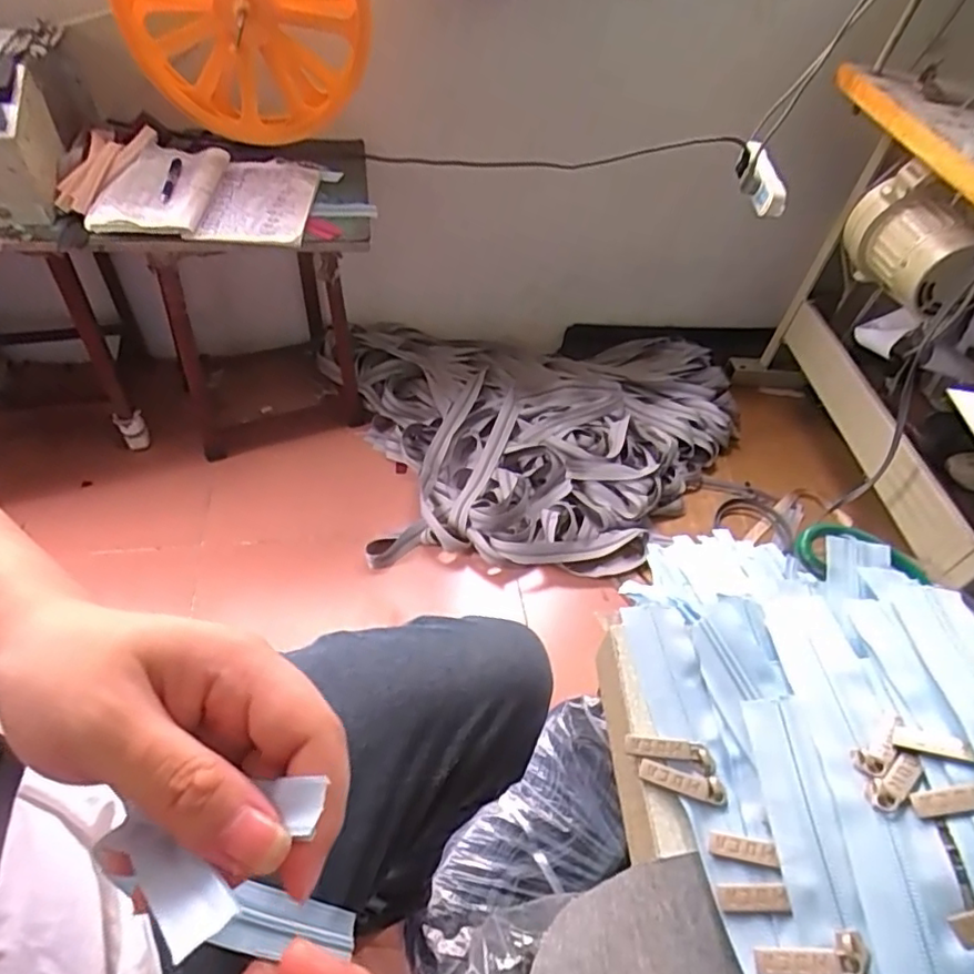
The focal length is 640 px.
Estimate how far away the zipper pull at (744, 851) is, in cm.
27.0
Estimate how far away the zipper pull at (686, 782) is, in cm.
29.4
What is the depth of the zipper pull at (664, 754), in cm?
30.4
